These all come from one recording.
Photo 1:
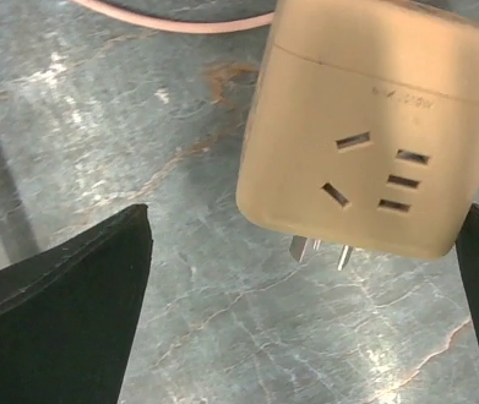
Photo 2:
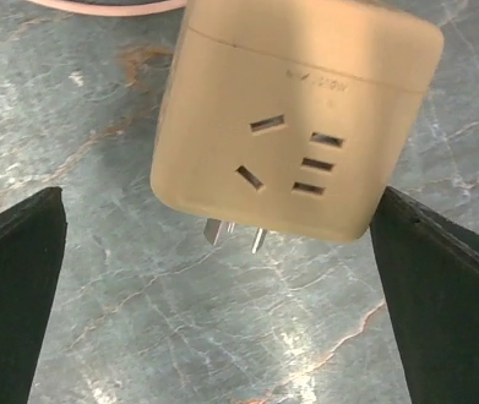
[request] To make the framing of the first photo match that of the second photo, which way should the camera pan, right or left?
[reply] right
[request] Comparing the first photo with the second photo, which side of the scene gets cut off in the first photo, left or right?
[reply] right
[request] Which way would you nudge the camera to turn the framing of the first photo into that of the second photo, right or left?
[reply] right
